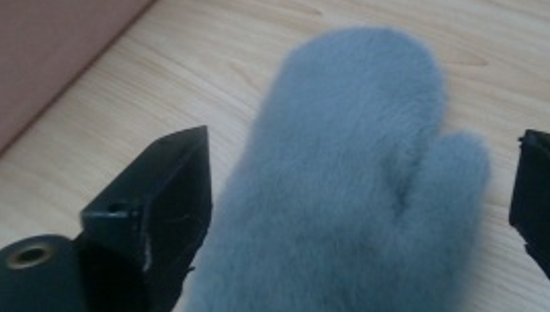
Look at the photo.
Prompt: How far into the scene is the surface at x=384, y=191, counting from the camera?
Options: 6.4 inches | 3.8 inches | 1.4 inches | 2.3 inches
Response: 6.4 inches

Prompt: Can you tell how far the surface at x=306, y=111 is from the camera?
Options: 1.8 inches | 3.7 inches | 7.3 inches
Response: 7.3 inches

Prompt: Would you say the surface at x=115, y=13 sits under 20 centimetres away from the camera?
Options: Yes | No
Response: No

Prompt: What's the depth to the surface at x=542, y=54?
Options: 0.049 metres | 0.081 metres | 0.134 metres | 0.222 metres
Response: 0.222 metres

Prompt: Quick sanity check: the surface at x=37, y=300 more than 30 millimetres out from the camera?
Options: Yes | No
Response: Yes

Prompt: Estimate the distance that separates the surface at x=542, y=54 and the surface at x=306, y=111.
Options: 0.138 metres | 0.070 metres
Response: 0.138 metres

